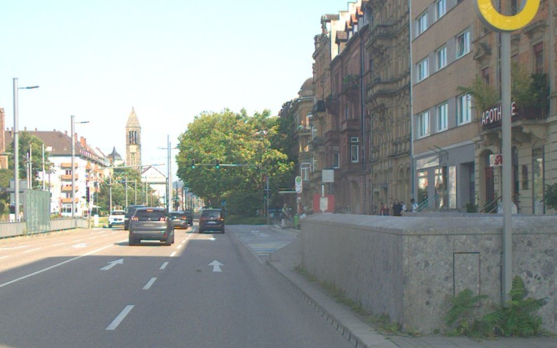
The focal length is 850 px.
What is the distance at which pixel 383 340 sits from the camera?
31.2 feet

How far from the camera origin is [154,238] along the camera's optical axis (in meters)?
36.3

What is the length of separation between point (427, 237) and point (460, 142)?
36727 millimetres

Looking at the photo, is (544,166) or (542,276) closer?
(542,276)

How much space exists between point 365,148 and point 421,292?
62.9 metres

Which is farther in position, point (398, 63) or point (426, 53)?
point (398, 63)

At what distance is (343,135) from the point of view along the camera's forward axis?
75979mm

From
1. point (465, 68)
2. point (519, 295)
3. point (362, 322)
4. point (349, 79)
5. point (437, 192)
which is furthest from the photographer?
point (349, 79)

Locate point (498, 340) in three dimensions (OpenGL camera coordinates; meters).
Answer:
(2.46, -1.79, -9.60)

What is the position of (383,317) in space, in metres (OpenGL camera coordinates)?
(1.39, -1.82, -11.30)

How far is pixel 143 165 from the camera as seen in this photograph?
78746mm

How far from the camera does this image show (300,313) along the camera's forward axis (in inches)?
519

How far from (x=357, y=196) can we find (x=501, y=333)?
66820 millimetres

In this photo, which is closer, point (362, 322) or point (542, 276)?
point (542, 276)

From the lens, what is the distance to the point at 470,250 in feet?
33.5

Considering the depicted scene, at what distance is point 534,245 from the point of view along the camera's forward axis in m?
10.3

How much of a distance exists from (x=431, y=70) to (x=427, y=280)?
42676 mm

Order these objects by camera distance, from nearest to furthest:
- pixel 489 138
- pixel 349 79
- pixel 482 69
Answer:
1. pixel 489 138
2. pixel 482 69
3. pixel 349 79

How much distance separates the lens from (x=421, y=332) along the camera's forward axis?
10018mm

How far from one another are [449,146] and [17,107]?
2478 centimetres

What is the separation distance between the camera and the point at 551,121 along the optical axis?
33476 mm

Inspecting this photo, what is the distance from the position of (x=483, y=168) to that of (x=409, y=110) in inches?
617

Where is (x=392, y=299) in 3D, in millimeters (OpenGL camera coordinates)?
(1463, -1539, -10983)
